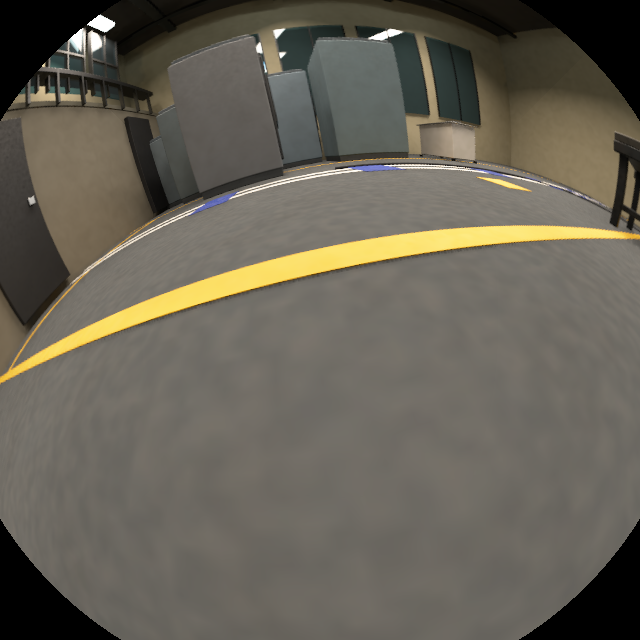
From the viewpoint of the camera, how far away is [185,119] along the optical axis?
164.8 centimetres

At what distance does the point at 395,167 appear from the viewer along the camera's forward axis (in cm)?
166.0

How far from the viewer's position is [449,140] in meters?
2.80

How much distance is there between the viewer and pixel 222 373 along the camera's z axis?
256 mm

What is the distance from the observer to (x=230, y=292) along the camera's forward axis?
389mm

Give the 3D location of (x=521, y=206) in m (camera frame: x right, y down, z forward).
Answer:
(0.911, -0.513, 0.645)

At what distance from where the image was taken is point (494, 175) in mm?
1530

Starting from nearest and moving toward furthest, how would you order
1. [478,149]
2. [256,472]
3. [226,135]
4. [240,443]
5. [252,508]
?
[252,508], [256,472], [240,443], [226,135], [478,149]

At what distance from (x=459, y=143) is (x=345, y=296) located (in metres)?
4.80

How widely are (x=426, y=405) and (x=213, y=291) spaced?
1.314 feet

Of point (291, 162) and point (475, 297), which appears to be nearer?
point (475, 297)

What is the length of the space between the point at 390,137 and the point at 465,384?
4.39 metres

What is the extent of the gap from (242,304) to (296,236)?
0.28 metres

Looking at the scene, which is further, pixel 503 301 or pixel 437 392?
pixel 503 301

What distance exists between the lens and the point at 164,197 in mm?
4087

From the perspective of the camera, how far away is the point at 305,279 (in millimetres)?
383

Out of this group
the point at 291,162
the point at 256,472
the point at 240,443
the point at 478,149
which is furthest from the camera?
the point at 478,149

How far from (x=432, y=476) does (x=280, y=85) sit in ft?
18.63

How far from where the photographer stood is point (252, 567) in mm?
96

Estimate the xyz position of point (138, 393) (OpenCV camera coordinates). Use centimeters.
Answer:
(-26.6, 10.8, 24.6)

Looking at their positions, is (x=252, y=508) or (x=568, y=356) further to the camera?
(x=568, y=356)

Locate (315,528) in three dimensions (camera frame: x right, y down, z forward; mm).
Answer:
(-3, 160, 122)

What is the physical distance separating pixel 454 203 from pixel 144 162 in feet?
19.48
